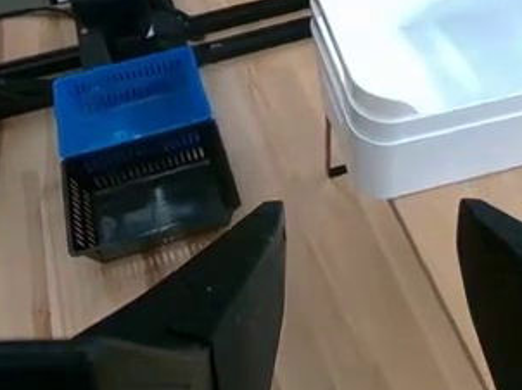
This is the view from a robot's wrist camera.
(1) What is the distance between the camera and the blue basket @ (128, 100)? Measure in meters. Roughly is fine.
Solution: 0.64
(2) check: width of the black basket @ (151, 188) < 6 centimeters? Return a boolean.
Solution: false
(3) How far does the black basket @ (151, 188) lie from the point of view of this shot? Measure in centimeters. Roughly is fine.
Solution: 60
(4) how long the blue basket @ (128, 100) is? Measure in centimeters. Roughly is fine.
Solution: 16
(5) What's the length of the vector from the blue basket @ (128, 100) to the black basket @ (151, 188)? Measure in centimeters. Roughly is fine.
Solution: 11
